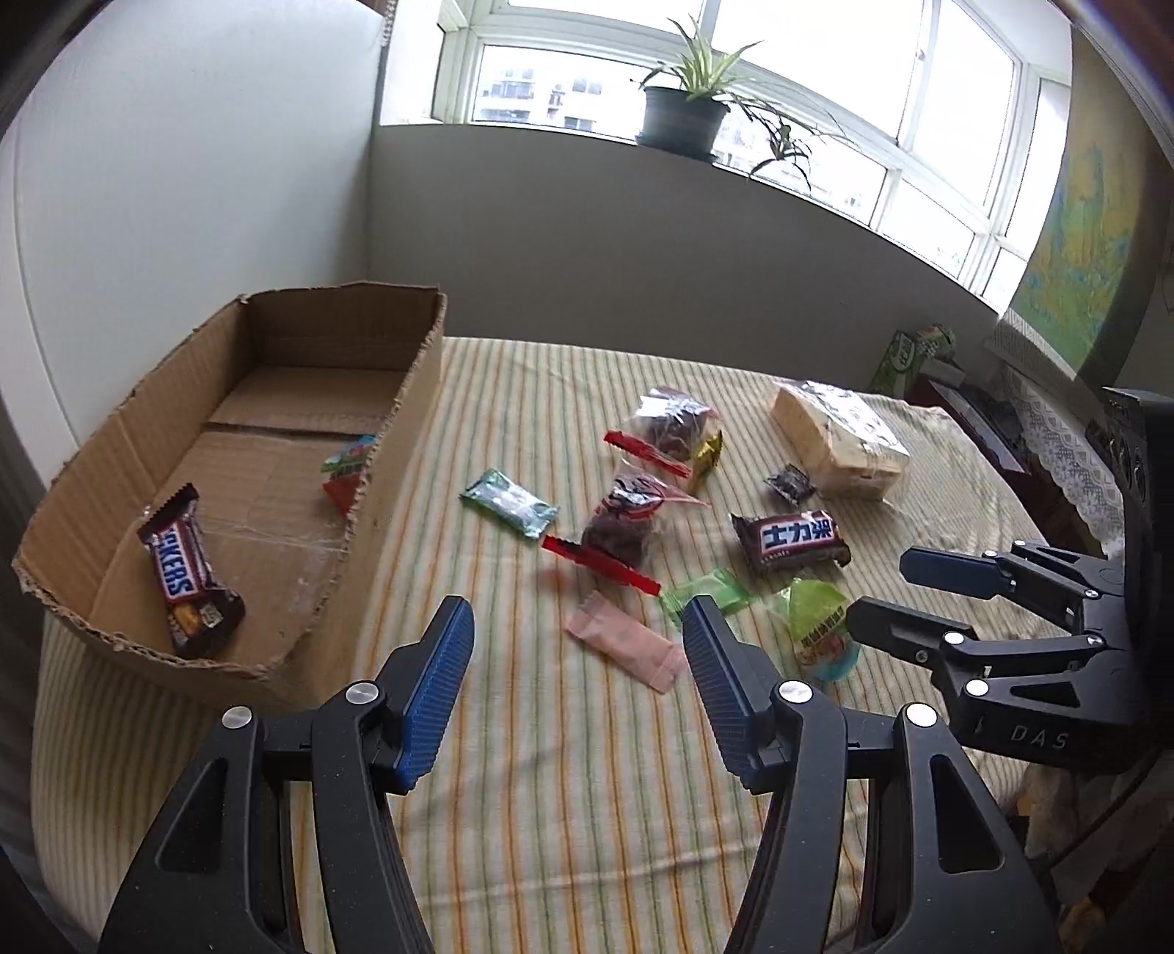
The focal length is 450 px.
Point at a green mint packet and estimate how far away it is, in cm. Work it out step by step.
Position in the image: (495, 492)
Endpoints: (475, 481), (548, 526)
Span in pixels = √((548 − 475)² + (526 − 481)²) = 86 px
Physical span ≈ 4.5 cm
Depth = focal length × physical span ÷ span in pixels = 450 × 4.5 ÷ 86 = 23.5 cm
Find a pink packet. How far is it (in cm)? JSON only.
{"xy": [601, 624], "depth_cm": 18.2}
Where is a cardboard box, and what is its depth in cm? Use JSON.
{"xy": [295, 372], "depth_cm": 27.4}
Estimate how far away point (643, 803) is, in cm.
13.1
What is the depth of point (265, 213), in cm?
30.1
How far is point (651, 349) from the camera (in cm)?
81.9
